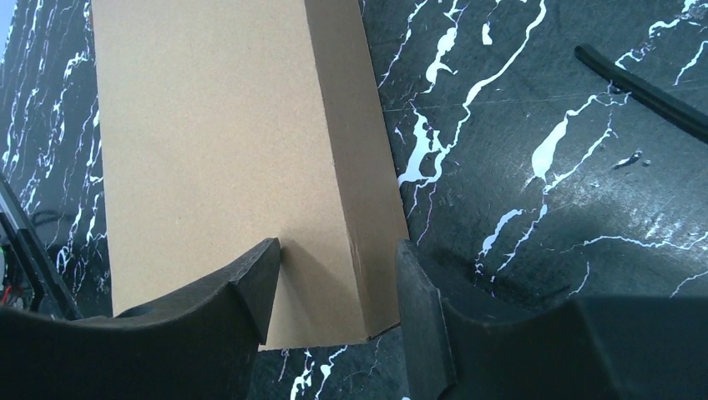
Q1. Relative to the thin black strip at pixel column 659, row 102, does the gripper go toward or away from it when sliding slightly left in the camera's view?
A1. Away from

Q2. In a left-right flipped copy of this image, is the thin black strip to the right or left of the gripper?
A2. Left

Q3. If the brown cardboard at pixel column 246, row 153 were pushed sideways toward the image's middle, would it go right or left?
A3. Right

